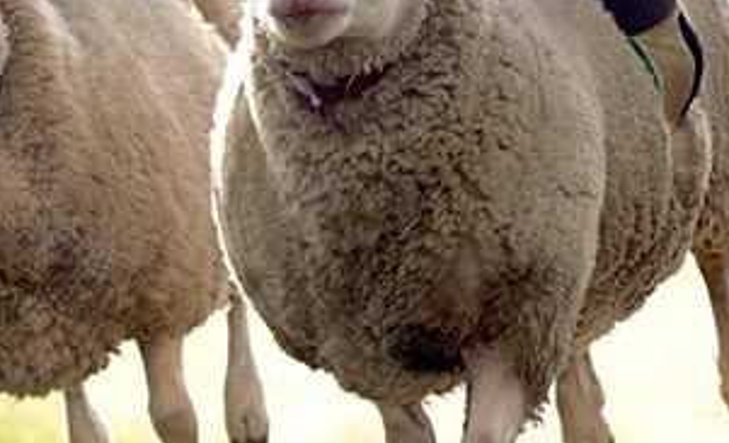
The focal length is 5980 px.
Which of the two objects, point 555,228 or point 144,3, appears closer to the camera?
point 555,228

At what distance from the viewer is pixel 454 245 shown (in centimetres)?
1095

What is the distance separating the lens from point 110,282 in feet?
40.6

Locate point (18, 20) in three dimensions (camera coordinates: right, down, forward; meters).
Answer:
(-0.72, -0.42, 12.48)

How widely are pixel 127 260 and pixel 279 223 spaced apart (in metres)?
1.19

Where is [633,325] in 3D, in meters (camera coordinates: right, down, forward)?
(0.97, 0.38, 21.62)

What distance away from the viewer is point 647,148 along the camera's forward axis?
11994 mm

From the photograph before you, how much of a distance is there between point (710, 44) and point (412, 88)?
216 cm

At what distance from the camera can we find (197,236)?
12.9 m

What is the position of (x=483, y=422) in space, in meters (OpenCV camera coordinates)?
(0.22, 0.37, 10.89)

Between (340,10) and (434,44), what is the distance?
2.20 feet

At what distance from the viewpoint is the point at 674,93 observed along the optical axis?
12.4 meters

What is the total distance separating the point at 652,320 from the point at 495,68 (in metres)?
10.8

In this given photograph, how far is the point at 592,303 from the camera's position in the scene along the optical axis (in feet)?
39.4

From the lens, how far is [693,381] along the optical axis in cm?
1937

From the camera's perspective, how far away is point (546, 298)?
11.0 meters

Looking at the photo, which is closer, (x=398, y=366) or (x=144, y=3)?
(x=398, y=366)

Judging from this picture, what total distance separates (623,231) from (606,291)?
0.66 feet

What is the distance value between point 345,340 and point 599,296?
887 millimetres

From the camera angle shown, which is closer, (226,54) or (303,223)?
(303,223)

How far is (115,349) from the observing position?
12.7 metres
